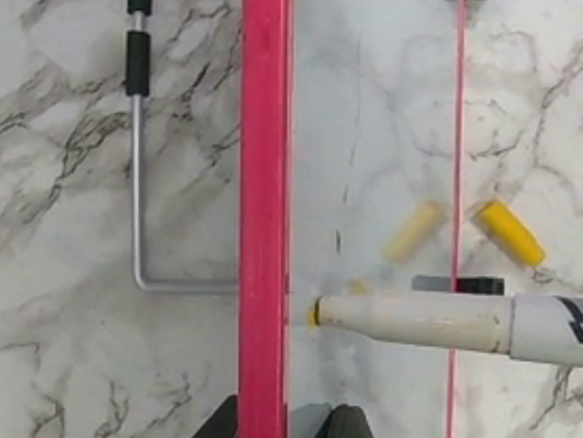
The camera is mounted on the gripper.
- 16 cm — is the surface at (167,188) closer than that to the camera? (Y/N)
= N
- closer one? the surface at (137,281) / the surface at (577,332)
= surface at (577,332)
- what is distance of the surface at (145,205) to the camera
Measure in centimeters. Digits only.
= 36.6
